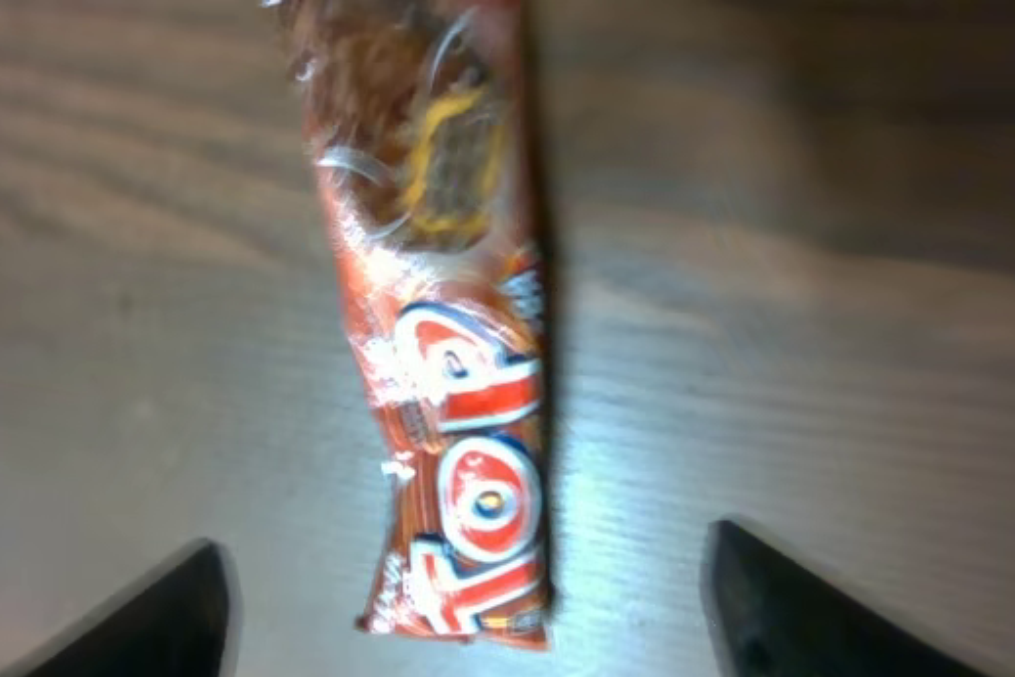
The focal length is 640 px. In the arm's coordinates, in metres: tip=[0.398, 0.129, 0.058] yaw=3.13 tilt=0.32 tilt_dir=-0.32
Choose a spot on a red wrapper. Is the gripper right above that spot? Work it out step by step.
Red wrapper: pixel (407, 67)
Going straight down, the gripper lands at: (526, 427)
Offset right in the picture: about -0.027 m
Offset up in the picture: about 0.076 m
Picture right, in the arm's axes = (cos(yaw), sin(yaw)) = (cos(3.13), sin(3.13)) = (-1.000, 0.012)
Picture up, in the arm's axes = (-sin(yaw), cos(yaw)) = (-0.012, -1.000)
Move = offset right * picture right + offset up * picture up = -0.027 * (-1.000, 0.012) + 0.076 * (-0.012, -1.000) = (0.026, -0.076) m
Goal = tip + move = (0.398, 0.129) + (0.026, -0.076) = (0.424, 0.053) m
Distance to move = sqrt(0.026^2 + (-0.076)^2) = 0.080 m
Lined up (within 0.02 m)? 0.080 >= 0.02, so no
